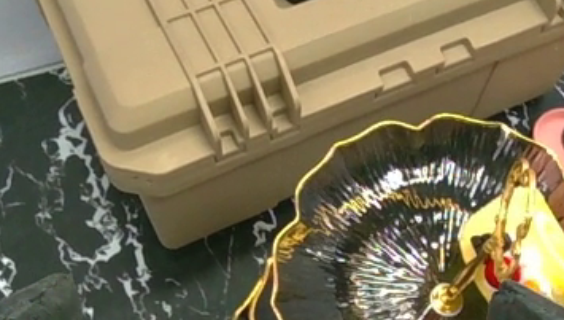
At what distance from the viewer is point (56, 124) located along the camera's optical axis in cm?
65.7

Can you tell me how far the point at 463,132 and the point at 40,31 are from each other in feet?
1.539

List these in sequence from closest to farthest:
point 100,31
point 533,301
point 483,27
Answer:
1. point 533,301
2. point 100,31
3. point 483,27

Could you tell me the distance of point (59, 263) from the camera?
0.586 metres

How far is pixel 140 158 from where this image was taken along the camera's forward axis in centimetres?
42.3

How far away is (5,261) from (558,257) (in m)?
0.463

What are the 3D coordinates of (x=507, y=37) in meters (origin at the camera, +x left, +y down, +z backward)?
(-0.158, -0.085, -0.484)

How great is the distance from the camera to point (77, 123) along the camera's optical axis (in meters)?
0.659

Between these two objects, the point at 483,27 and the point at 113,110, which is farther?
the point at 483,27

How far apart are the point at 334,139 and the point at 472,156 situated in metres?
0.202

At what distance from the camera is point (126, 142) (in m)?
0.418

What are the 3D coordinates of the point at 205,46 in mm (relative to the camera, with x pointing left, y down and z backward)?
(47, -69, -431)

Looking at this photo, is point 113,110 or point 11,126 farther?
point 11,126

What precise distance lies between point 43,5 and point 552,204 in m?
0.353

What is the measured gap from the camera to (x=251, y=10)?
0.444 metres

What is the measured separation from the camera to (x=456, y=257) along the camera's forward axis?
0.324 meters

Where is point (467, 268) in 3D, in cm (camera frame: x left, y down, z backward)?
(-8.4, 4.9, -30.5)

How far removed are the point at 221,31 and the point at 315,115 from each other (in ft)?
0.262

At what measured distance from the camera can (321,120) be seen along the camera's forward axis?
0.459 m

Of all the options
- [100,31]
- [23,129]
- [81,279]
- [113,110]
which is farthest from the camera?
[23,129]

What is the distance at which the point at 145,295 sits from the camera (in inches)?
22.56

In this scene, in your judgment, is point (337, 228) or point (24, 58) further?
point (24, 58)

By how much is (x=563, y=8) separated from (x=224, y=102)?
0.257 metres
